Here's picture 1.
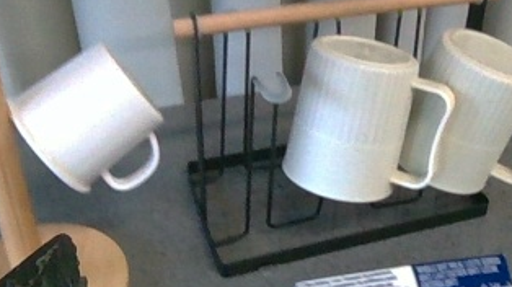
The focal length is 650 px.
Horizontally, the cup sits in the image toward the left.
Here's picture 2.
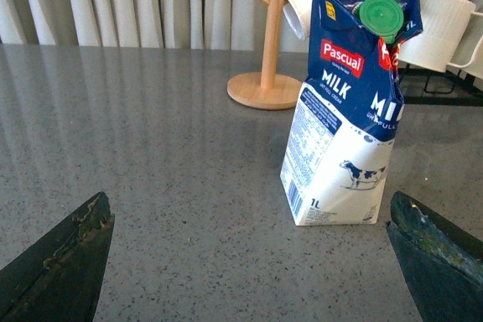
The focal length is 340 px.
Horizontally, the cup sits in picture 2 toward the right.
